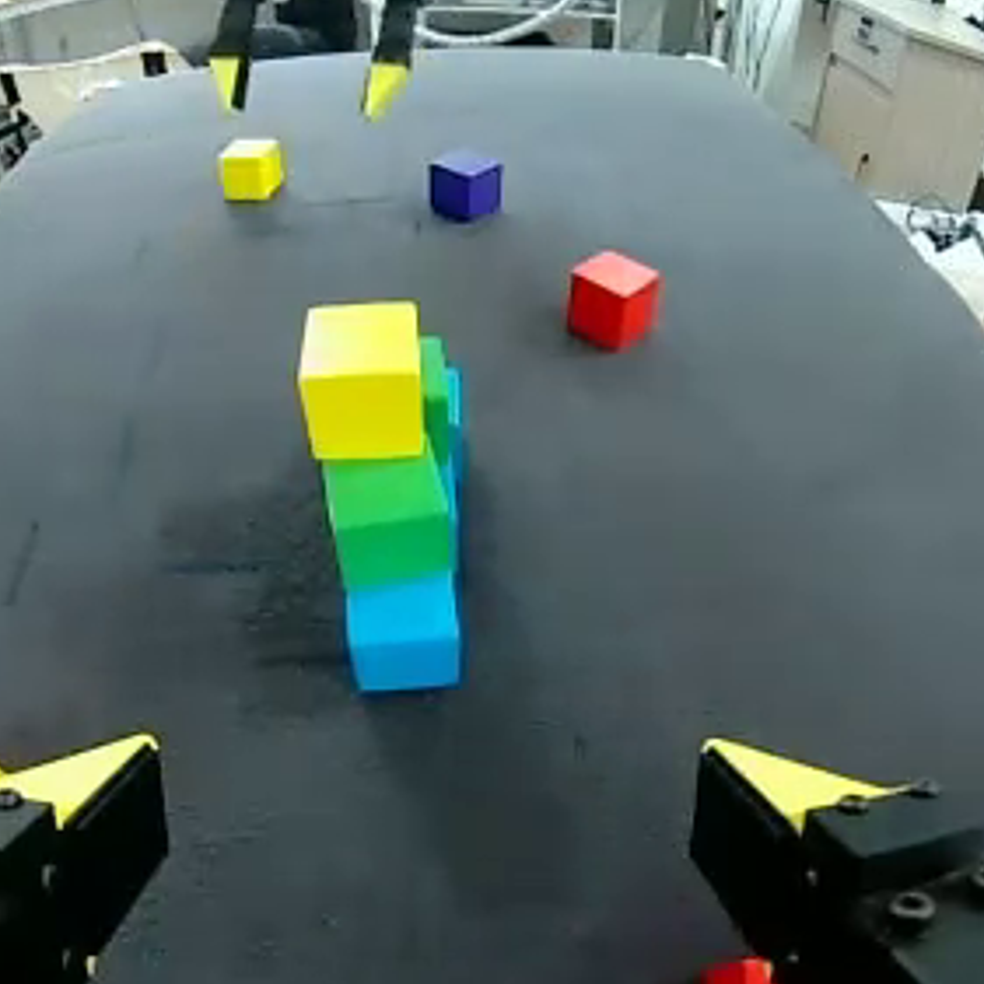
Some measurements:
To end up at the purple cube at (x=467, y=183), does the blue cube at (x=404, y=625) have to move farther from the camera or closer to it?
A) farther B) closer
A
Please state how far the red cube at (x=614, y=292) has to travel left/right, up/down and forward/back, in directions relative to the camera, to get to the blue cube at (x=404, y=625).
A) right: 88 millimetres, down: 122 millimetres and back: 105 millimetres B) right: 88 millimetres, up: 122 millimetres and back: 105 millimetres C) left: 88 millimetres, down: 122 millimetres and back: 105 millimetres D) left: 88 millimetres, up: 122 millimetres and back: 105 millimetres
C
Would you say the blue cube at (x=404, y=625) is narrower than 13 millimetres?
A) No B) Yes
A
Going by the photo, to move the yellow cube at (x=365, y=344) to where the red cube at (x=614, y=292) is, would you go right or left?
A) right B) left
A
